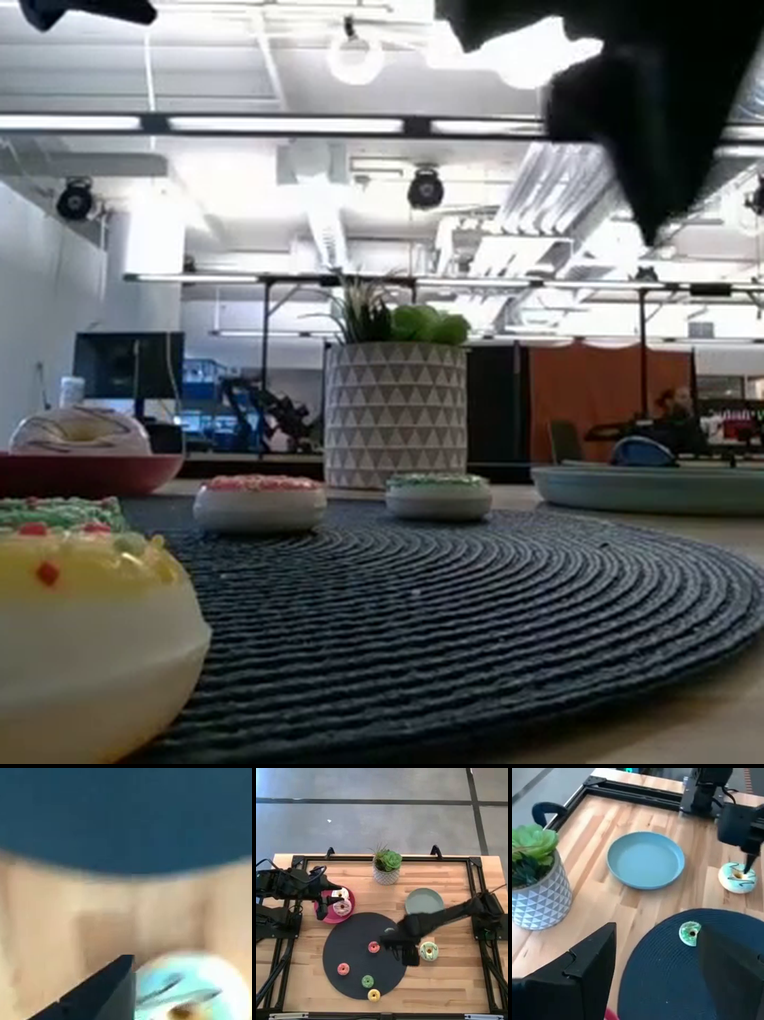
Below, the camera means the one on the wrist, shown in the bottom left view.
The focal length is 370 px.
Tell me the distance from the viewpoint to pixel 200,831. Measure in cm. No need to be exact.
21 centimetres from the camera.

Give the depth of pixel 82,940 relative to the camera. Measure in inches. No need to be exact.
That's 9 inches.

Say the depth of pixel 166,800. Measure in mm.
It's about 201 millimetres away.

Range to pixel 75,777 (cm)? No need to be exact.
I'd say 20 centimetres.

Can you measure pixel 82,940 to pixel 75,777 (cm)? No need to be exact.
Just about 10 centimetres.

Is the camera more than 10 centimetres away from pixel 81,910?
yes

